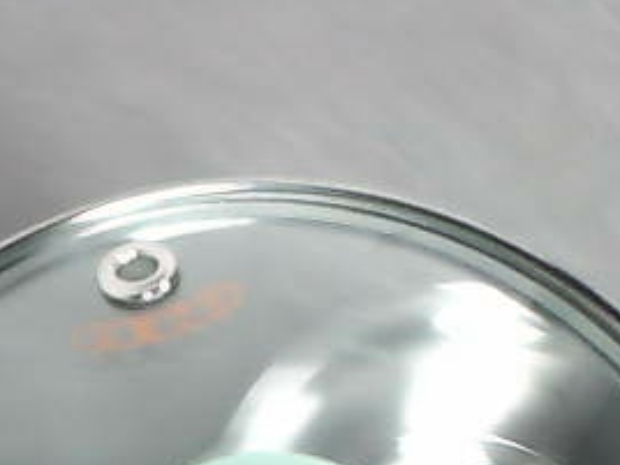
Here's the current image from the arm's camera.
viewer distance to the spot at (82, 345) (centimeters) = 17.3
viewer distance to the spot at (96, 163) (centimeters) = 49.8
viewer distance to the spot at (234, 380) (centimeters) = 18.1
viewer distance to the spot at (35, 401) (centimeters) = 17.4
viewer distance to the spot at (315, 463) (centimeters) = 11.8
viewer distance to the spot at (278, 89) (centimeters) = 52.7
